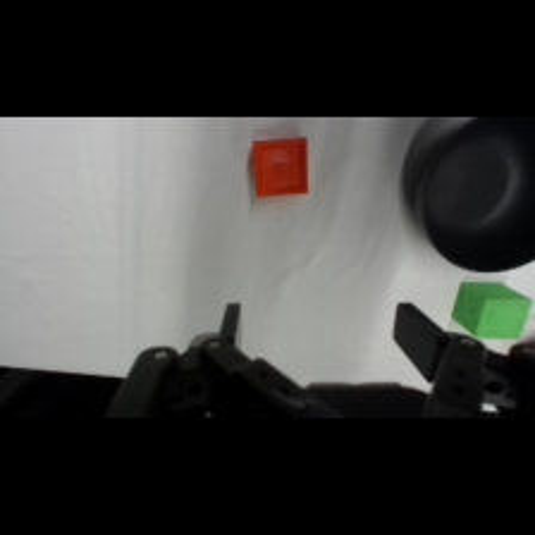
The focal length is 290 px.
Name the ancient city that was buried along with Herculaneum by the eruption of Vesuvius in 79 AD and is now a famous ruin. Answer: Pompeii
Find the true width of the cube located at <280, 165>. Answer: 2.1 in
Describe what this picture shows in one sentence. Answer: A black gripper is held over a white surface with a red square block, a green block and a round black bowl on it.
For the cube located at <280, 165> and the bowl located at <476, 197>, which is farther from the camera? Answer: The bowl
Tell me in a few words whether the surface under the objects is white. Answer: Yes, it's white.
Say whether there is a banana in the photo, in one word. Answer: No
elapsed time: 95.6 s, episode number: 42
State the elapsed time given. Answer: The elapsed time is 95.6 s.
